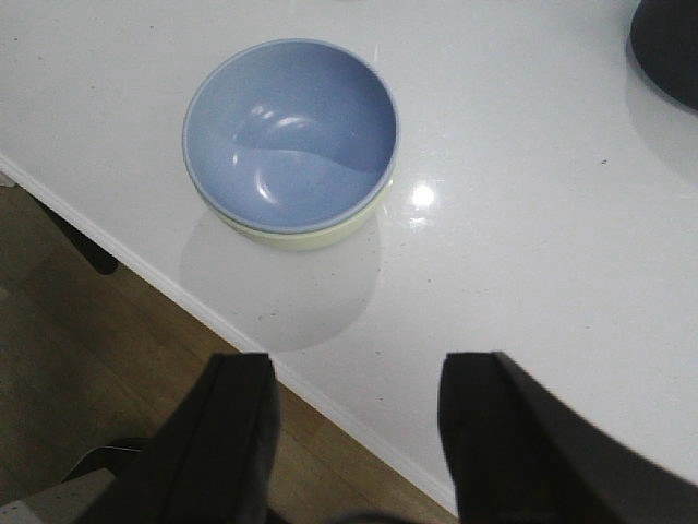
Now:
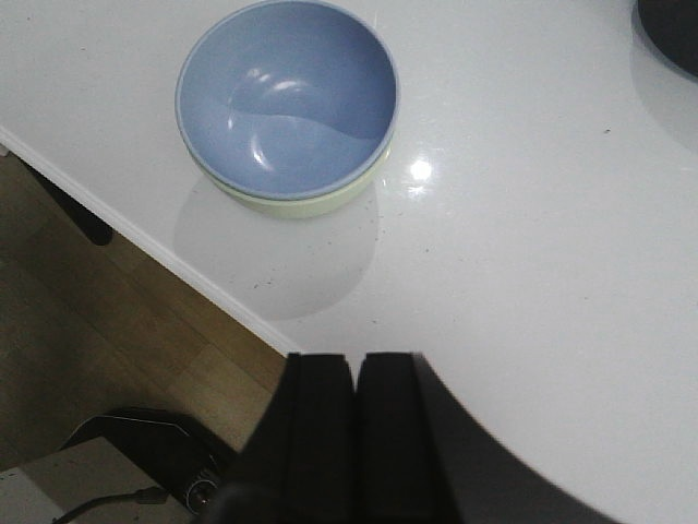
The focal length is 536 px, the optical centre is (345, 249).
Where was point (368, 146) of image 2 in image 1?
[369, 180]
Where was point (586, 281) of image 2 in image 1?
[587, 310]
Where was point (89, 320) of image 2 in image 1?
[93, 349]
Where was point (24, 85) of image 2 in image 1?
[34, 122]
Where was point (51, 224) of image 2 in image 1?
[57, 253]
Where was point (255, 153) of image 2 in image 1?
[259, 187]
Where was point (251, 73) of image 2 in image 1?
[255, 110]
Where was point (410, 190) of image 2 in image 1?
[411, 221]
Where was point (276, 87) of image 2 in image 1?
[280, 123]
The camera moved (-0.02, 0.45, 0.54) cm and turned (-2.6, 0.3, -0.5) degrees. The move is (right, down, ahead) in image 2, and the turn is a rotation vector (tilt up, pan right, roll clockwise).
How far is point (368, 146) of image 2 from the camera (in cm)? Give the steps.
Same point in image 1: (369, 180)
Lens distortion: small
Without the rotation = (369, 180) rotated by (2.6, -0.3, 0.5) degrees = (367, 155)
Shift in y = 155 − 146 = 9 px, too small to triangulate
Depth by eye ≈ 35.1 cm
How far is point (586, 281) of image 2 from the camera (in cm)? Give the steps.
Same point in image 1: (587, 310)
Lens distortion: small
Without the rotation = (587, 310) rotated by (2.6, -0.3, 0.5) degrees = (582, 287)
Shift in y = 287 − 281 = 6 px, too small to triangulate
Depth by eye ≈ 35.4 cm
